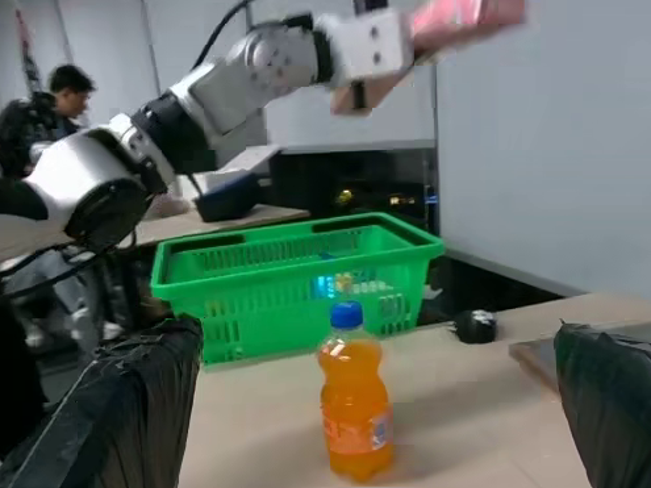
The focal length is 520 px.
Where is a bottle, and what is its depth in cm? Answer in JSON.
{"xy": [354, 396], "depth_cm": 41.5}
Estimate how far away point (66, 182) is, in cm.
35.6
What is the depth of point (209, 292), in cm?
64.8
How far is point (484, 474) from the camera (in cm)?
42.7
